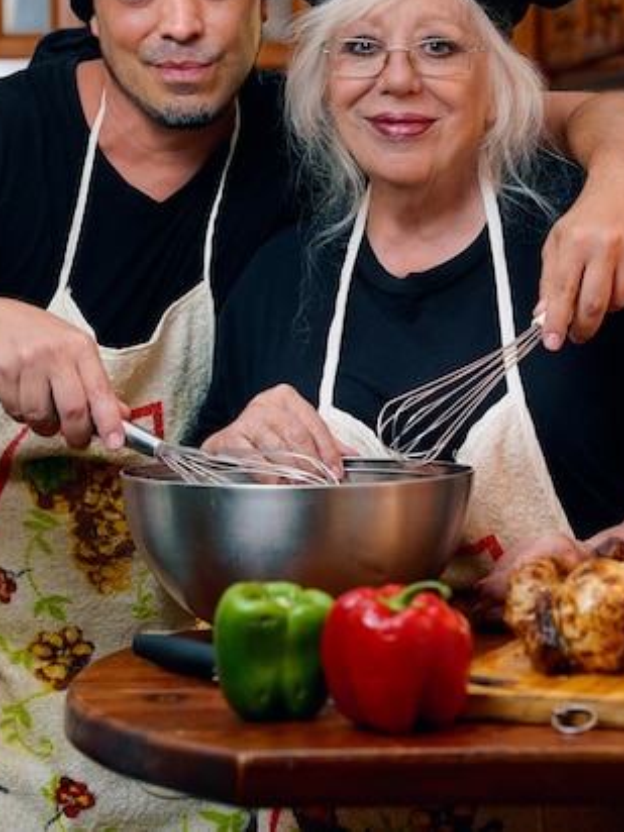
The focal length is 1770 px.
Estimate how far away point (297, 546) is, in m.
1.228
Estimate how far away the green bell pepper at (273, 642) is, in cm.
109.5
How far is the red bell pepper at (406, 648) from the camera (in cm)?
106.5
